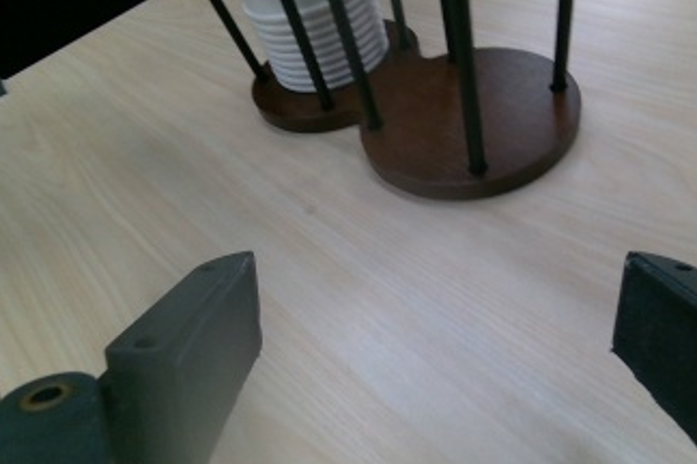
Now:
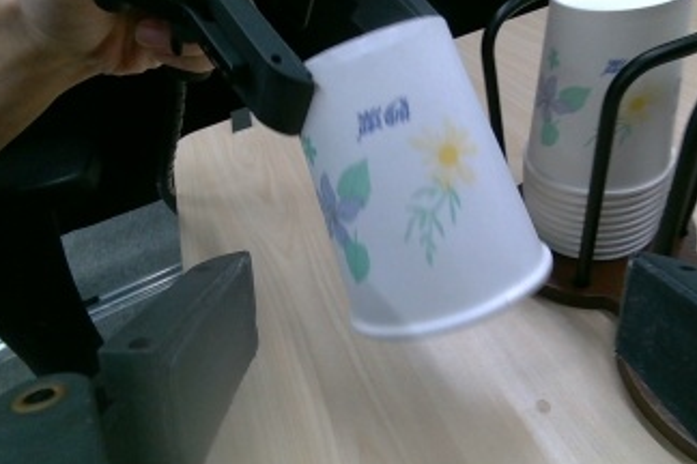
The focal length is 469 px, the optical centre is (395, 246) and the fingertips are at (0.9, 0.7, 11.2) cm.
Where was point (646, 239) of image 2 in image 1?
[374, 57]
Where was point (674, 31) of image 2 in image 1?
out of view
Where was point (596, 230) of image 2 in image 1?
[315, 56]
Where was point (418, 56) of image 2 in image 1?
out of view
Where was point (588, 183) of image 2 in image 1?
[282, 7]
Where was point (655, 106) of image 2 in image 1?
out of view
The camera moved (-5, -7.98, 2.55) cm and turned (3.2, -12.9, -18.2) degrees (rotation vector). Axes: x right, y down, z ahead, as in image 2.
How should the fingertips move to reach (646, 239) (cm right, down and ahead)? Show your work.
Match in image 1: (374, 57)
Lens distortion: small
With the camera's turn undone = (374, 57) rotated by (-3.2, 12.9, 18.2) degrees = (535, 101)
Disparity in y = 101 − 239 = -138 px
Pixels from centre = 101 − 246 = -145 px
Depth = (focal length × move down − pixels from centre × move ahead) / disparity = (469 × (-7.98) − (-145) × 2.55) / (-138) = (-3742.62 − (-369.75)) / (-138) = -3372.87 / (-138) = 24.4 cm
Right of the camera = (x − centre x) × depth / focal length = (646 − 395) × 24.4 / 469 = 13.1 cm
Down from the camera = (y − centre y) × depth / focal length = (239 − 246) × 24.4 / 469 = -0.4 cm
From the fingertips = (right, down, depth) − fingertips = (13.1, -0.4, 24.4) − (0.9, 0.7, 11.2) = (12.2, -1.1, 13.2) cm
Between the fingers? no
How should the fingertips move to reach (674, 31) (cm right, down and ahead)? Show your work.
Match in image 1: out of view, so can't triangulate
Depth by eye ≈ 17.5 cm
Right of the camera = (x − centre x) × depth / focal length = (674 − 395) × 17.5 / 469 = 10.4 cm
Down from the camera = (y − centre y) × depth / focal length = (31 − 246) × 17.5 / 469 = -8.0 cm
From the fingertips = (right, down, depth) − fingertips = (10.4, -8.0, 17.5) − (0.9, 0.7, 11.2) = (9.5, -8.7, 6.3) cm
Between the fingers? no
